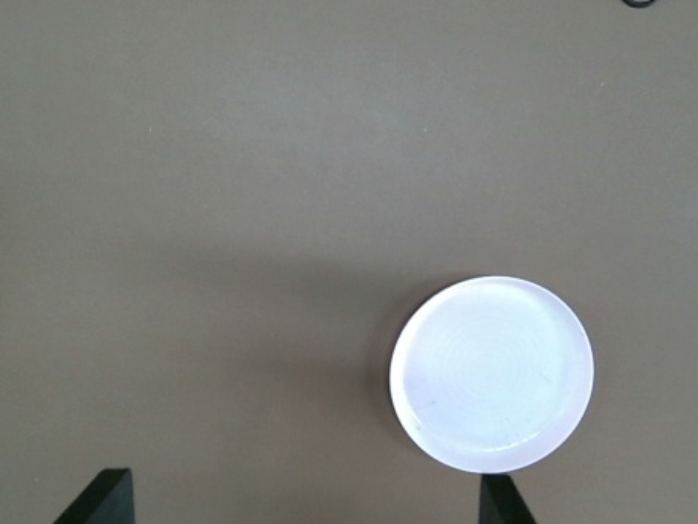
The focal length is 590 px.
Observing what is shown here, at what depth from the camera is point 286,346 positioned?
1.792 ft

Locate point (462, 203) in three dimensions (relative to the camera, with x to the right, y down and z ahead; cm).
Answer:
(10.1, -5.2, 53.2)

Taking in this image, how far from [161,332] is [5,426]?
7.02 inches

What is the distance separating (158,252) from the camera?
536 millimetres

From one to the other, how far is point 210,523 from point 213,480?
4.5cm

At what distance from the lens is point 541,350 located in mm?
542

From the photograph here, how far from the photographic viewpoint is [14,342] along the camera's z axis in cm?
54.5

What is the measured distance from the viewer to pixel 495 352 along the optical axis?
0.543 metres

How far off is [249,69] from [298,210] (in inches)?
5.08

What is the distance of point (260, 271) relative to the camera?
538mm

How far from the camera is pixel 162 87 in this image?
519mm

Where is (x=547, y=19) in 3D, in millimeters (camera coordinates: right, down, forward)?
(172, -211, 514)

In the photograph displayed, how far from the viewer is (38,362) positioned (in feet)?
1.796

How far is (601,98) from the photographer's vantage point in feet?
1.711

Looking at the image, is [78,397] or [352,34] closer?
[352,34]

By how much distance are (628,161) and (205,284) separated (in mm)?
397

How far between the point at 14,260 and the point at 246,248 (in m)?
0.213

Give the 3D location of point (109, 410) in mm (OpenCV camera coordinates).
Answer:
(-226, 140, 553)

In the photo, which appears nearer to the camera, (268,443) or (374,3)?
(374,3)

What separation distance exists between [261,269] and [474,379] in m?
0.220
